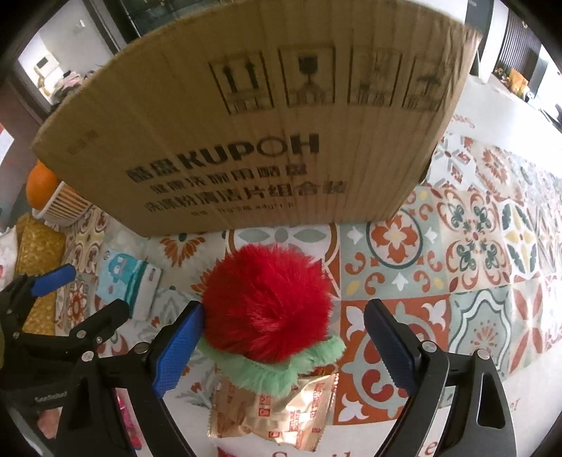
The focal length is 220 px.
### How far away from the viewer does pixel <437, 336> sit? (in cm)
12.5 centimeters

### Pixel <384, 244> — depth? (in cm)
15.7 centimeters

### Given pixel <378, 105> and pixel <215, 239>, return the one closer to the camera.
pixel <378, 105>

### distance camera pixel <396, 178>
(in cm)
10.2 centimeters

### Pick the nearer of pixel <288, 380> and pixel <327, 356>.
pixel <288, 380>

